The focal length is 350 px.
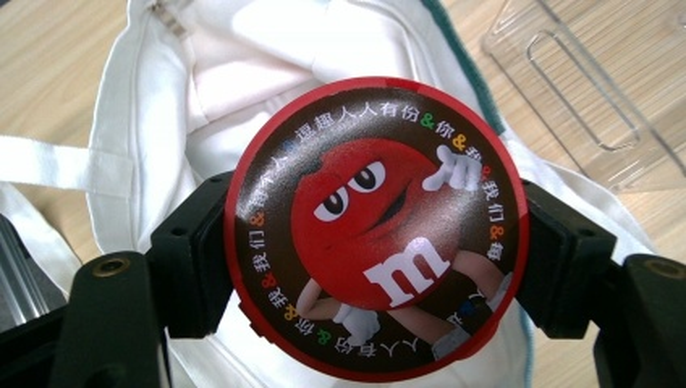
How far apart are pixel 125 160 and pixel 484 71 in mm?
261

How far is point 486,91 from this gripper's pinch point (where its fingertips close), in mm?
102

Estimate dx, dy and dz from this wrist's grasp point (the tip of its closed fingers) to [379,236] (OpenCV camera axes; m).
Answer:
(-0.003, 0.006, -0.045)

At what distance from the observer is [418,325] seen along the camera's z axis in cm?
6.8

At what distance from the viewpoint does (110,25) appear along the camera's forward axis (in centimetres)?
30.4

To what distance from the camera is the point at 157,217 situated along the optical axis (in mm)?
224

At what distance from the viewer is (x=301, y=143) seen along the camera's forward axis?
6.6 centimetres

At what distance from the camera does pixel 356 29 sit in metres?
0.236

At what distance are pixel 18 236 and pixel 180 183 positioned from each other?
0.563 ft

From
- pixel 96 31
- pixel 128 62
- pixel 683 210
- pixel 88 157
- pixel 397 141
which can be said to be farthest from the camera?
pixel 96 31

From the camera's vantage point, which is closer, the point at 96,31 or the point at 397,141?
the point at 397,141

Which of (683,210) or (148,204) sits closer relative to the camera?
(148,204)

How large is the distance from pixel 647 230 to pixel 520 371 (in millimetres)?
136

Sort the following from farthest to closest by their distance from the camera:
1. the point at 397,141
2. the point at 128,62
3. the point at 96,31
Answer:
the point at 96,31, the point at 128,62, the point at 397,141

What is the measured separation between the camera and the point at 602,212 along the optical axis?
9.80 inches

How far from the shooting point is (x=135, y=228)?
21.7cm

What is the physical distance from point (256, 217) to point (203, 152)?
230 millimetres

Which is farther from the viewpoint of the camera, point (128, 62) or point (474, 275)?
point (128, 62)

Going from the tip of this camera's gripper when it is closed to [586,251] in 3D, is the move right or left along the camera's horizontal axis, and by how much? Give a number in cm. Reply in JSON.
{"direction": "right", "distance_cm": 3.5}

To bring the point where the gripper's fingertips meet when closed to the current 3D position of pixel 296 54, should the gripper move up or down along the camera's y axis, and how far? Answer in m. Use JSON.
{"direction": "up", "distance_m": 0.098}

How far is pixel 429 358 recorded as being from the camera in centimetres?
6.9

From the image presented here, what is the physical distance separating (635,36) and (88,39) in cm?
44.6

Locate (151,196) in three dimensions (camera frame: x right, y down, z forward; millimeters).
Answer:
(-123, 1, 224)

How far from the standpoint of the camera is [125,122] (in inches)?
8.41

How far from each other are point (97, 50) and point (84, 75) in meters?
0.024

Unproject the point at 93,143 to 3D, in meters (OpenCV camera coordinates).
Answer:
(-0.140, -0.029, 0.194)

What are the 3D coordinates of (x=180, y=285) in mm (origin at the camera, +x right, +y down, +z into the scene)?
(-31, 17, 66)
